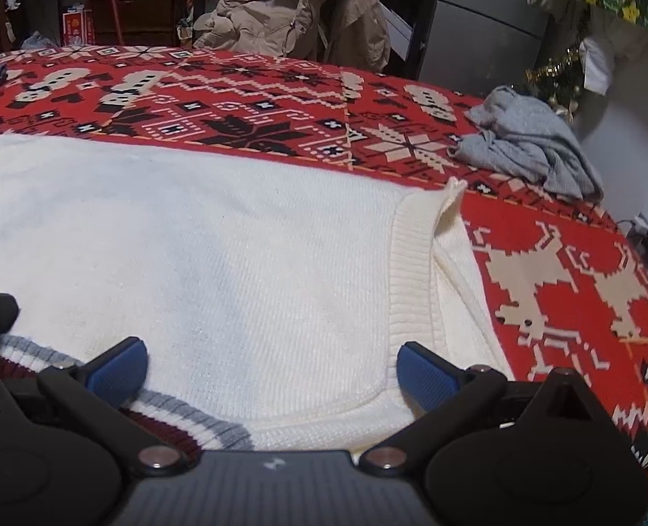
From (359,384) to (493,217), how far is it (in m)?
0.204

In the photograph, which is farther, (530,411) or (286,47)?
(286,47)

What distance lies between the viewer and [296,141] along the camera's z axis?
0.322 meters

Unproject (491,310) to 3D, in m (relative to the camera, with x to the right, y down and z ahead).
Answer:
(0.101, 0.028, 0.215)

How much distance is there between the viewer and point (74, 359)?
0.404ft

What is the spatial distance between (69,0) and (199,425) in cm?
262.9

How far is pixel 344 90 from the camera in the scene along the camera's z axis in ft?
1.485

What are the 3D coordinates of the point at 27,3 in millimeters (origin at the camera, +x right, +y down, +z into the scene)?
(-1691, -1551, 1376)

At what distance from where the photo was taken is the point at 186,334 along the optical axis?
0.502ft

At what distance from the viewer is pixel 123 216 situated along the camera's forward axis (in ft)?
0.636

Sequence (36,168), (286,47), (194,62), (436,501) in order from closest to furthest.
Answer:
(436,501), (36,168), (194,62), (286,47)

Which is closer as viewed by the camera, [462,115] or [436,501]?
[436,501]

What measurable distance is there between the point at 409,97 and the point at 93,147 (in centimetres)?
39.8

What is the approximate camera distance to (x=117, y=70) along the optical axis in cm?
40.7

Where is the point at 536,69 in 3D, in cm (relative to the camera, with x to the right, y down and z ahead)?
(86.7, -74.0, 122.5)

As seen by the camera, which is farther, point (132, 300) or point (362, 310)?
point (362, 310)

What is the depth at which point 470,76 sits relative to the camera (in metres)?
1.407

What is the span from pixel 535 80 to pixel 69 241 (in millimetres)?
1525

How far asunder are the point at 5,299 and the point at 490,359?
0.226 m

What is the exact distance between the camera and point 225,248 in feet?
0.626

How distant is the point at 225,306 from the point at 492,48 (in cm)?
163.3

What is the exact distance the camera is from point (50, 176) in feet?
0.674

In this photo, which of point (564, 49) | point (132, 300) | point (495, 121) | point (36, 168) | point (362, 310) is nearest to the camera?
point (132, 300)
